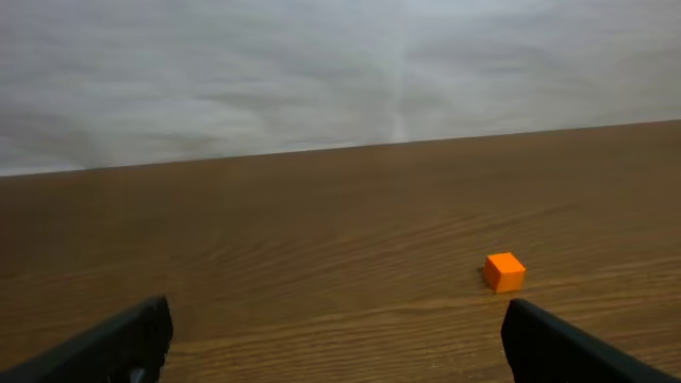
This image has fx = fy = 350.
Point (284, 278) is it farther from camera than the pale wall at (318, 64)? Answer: no
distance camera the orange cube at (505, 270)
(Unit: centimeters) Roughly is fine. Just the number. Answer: 33
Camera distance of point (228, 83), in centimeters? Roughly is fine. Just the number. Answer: 57
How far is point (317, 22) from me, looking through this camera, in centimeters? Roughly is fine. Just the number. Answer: 55
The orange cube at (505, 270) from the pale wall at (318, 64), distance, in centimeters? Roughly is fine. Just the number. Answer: 43
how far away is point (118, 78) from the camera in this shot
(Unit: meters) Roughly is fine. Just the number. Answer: 0.53
